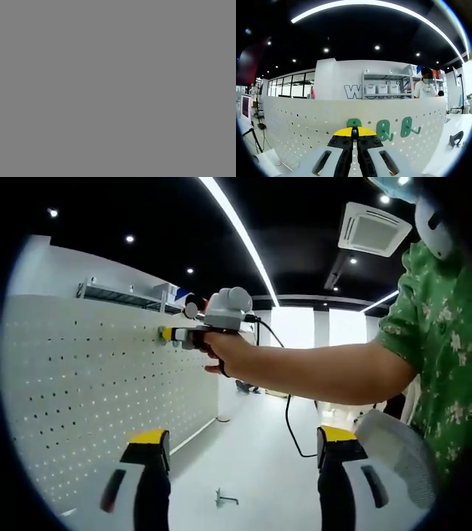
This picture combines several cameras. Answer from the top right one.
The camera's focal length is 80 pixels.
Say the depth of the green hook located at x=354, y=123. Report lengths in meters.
0.125 m.

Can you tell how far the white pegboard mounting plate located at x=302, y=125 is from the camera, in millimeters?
131 mm, roughly.

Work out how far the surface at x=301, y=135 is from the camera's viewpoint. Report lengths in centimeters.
That's 12.9 cm.

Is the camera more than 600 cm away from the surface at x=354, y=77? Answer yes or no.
No.

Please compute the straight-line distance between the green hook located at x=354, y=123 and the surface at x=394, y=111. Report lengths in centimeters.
Approximately 7.6 cm.

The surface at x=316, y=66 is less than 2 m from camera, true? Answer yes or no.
No.

